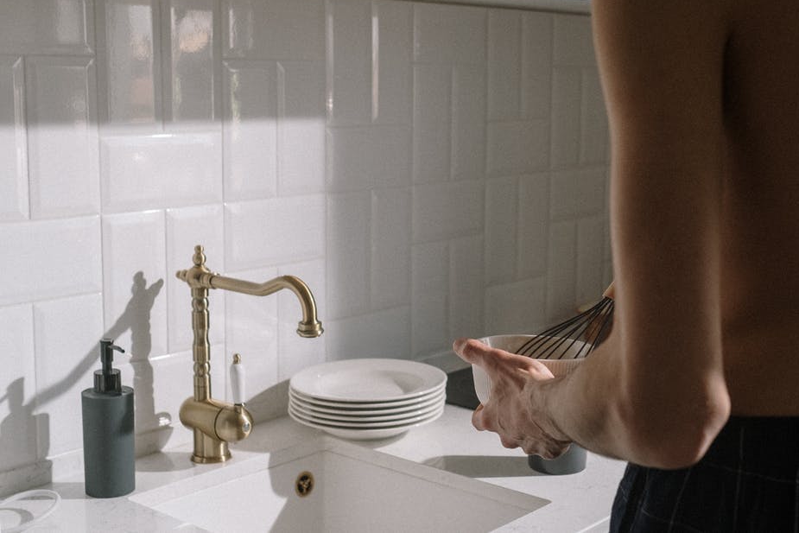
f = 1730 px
- What's the range from the camera to the metal whisk in m? Number only.
= 2.10
- Test: the gray soap dispenser bottle width greater than 0.09 m?
= no
- Please tell me the depth of the gray soap dispenser bottle as seen from the camera. (in m) Number only.
= 1.96
- the depth at the white plate at x=367, y=412 in m? Number only.
= 2.17
